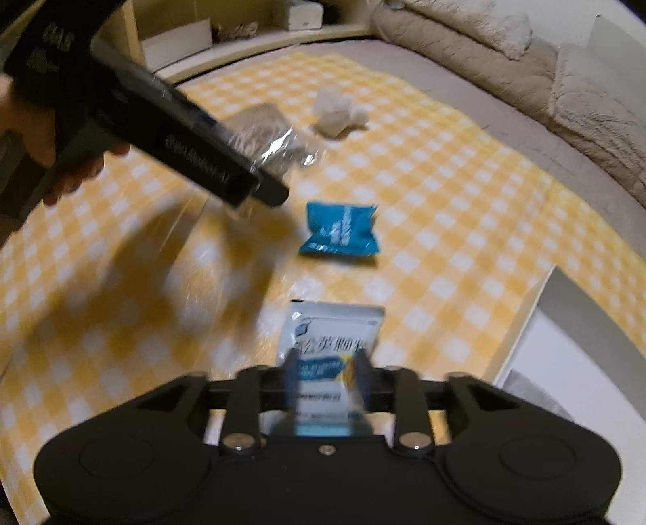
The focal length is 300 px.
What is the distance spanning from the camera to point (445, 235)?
0.911 feet

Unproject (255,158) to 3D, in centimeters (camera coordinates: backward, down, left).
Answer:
(-17.7, -7.8, 4.8)

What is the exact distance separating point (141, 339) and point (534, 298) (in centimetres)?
29.5

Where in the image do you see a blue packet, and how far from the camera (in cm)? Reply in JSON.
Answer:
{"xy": [339, 229], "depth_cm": 24.7}

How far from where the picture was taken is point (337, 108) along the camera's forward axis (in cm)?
31.6

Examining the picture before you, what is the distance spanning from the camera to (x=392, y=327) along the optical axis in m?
0.220

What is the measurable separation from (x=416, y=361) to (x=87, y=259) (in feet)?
0.973

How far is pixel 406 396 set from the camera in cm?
7.6

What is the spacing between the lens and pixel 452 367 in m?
0.203

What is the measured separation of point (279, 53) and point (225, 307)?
22.33 inches

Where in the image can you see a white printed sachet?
[335,335]

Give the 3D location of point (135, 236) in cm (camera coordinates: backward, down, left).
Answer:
(-23.2, -4.1, 17.8)

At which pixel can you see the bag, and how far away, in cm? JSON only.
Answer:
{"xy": [267, 137], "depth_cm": 18.3}

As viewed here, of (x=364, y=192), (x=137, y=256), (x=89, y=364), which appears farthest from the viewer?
(x=364, y=192)

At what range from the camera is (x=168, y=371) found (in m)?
0.180

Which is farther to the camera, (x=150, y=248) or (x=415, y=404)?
(x=150, y=248)

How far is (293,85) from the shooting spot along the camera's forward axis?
1.352 feet

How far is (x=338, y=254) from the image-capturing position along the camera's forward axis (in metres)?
0.253

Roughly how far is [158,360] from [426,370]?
19.1cm

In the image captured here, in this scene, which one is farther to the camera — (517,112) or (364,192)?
(517,112)
